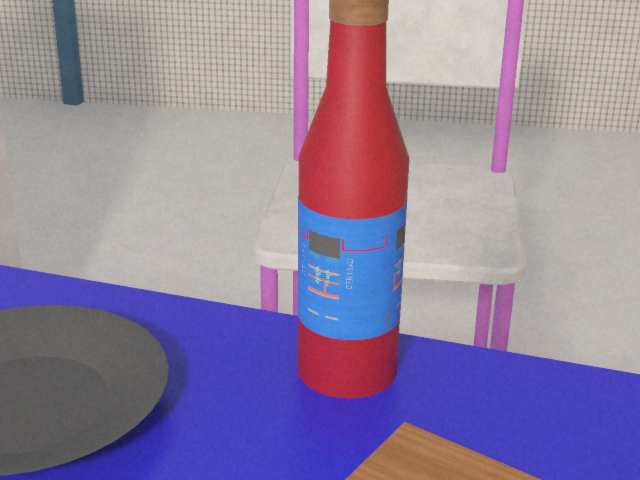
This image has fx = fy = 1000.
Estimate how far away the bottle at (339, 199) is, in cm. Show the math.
Physical span ≈ 5.8 cm
Edge pixels: (298, 199), (406, 199)
Apparent span = 406 − 298 = 108 px
Depth = focal length × physical span / apparent span = 1000 × 5.8 / 108 = 53.7 cm
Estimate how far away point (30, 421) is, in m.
0.547
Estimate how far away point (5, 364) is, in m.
0.596
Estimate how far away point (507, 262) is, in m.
1.574
